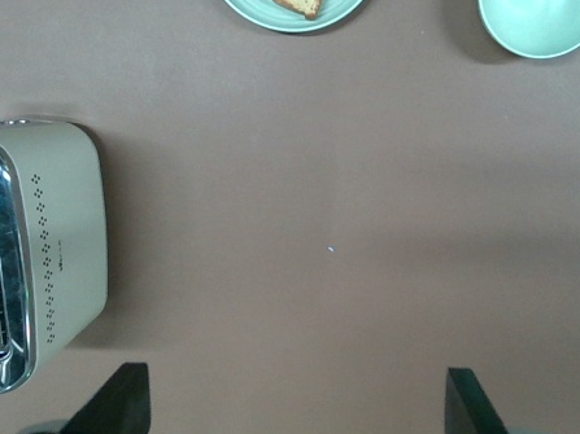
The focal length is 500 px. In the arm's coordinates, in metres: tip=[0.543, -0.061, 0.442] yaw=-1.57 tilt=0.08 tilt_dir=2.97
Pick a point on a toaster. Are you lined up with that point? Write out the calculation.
Toaster: at (7, 192)
Going straight down, the gripper lands at: (326, 196)
Error right in the image ~ -0.268 m
Error up in the image ~ 0.035 m
Image right, in the arm's axes = (cos(yaw), sin(yaw)) = (cos(-1.57), sin(-1.57)) = (0.001, -1.000)
Image up, in the arm's axes = (-sin(yaw), cos(yaw)) = (1.000, 0.001)
Move = error right * image right + error up * image up = -0.268 * (0.001, -1.000) + 0.035 * (1.000, 0.001) = (0.035, 0.268) m
Target = tip + move = (0.543, -0.061) + (0.035, 0.268) = (0.578, 0.207) m
Distance to move = sqrt(0.035**2 + 0.268**2) = 0.270 m
Lined up (within 0.02 m)? 0.270 >= 0.02, so no
